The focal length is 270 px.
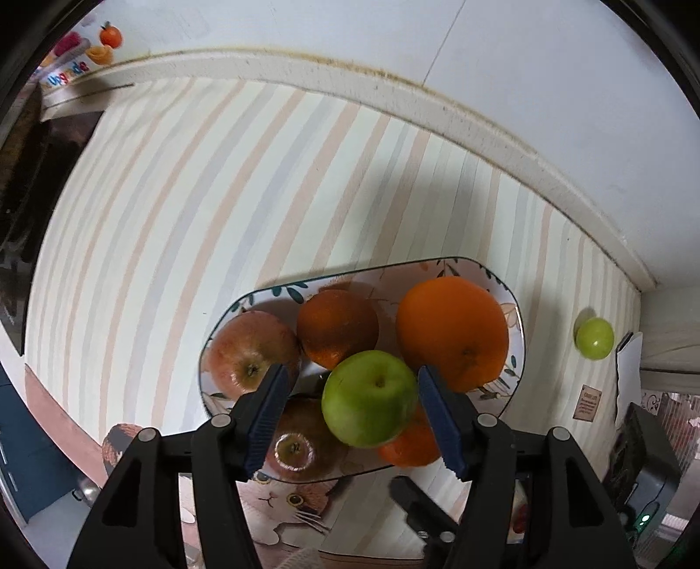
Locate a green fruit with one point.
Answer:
[593, 338]

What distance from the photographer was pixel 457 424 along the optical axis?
0.07 meters

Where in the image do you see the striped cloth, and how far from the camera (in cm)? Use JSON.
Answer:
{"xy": [175, 197], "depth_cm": 20.8}

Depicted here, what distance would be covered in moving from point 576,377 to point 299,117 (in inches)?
17.87

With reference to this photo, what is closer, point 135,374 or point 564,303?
point 135,374

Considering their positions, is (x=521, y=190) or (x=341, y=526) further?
(x=521, y=190)

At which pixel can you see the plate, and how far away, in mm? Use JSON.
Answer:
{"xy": [512, 385], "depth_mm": 206}

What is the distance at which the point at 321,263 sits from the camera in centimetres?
22.0

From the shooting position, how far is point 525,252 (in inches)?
9.79

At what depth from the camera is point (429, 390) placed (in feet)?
0.33

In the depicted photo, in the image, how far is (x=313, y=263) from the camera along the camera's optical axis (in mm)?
219

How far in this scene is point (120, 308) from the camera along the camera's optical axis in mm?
192

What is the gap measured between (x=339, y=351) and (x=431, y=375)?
68 mm

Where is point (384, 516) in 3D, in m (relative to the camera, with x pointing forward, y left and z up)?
(0.206, -0.033, -0.224)

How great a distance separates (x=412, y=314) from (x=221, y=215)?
18.3 centimetres

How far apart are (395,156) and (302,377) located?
221 millimetres

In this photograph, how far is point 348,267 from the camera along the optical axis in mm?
223

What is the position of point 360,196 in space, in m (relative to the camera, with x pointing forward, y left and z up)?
(0.229, -0.007, 0.091)

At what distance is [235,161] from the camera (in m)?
0.22
